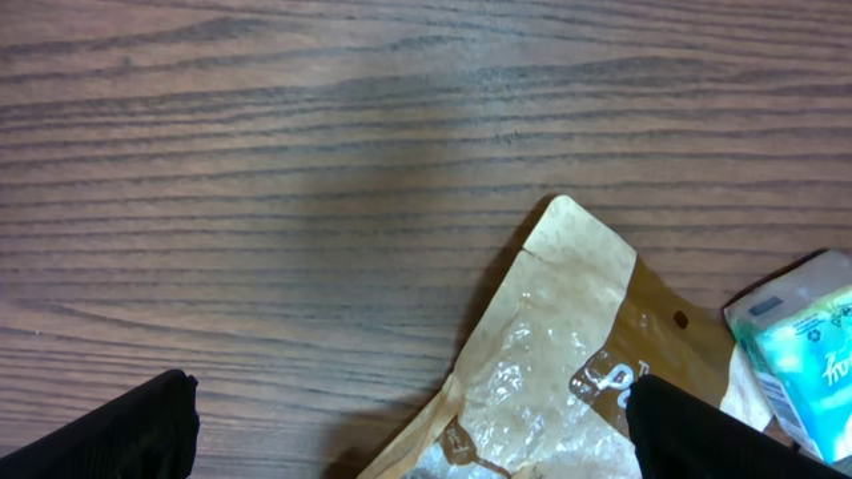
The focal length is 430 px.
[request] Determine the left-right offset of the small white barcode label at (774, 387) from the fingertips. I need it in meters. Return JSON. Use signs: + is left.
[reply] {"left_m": -0.148}
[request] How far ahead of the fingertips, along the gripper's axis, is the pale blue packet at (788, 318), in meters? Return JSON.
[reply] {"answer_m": 0.066}
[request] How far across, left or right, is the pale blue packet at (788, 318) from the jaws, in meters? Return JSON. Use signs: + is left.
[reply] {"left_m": -0.141}
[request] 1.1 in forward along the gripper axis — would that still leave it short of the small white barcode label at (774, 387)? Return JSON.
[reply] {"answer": true}
